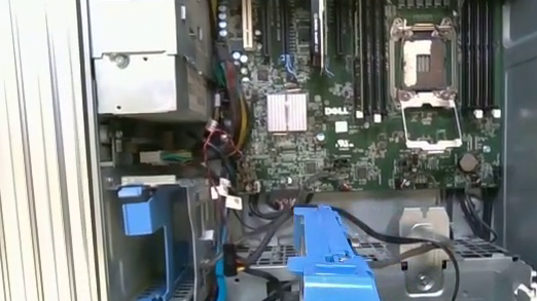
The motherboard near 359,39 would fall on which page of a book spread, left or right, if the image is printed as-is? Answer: Right.
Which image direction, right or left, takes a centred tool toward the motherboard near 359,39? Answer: Right.
